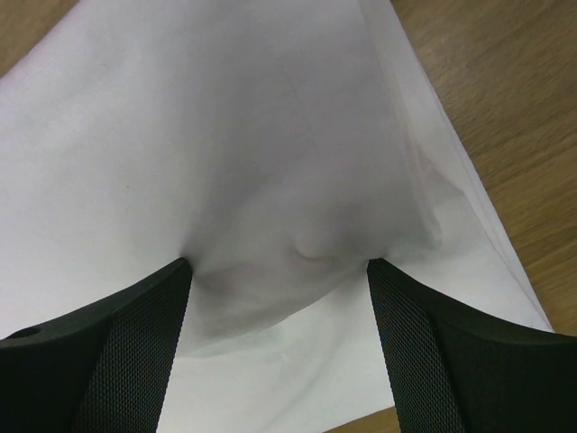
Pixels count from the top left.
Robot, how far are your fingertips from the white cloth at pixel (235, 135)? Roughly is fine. 58 mm
